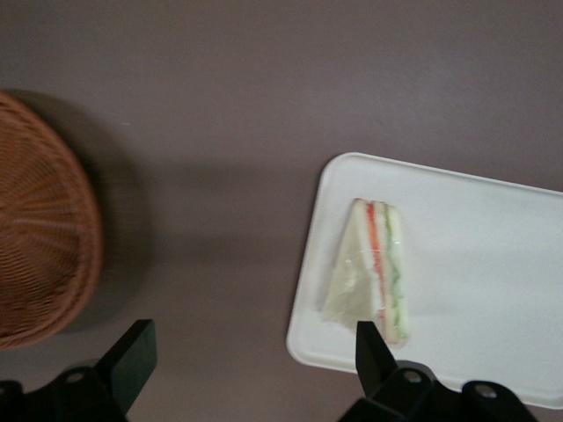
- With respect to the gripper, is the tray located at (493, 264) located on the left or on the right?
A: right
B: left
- A: right
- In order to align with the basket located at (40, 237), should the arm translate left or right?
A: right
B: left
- B: left
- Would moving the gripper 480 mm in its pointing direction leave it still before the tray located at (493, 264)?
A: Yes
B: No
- B: No
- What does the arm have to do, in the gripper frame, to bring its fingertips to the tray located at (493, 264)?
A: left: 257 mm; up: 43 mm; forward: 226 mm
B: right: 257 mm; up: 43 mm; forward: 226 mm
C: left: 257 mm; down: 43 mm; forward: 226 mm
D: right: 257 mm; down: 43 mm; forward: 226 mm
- D: right: 257 mm; down: 43 mm; forward: 226 mm
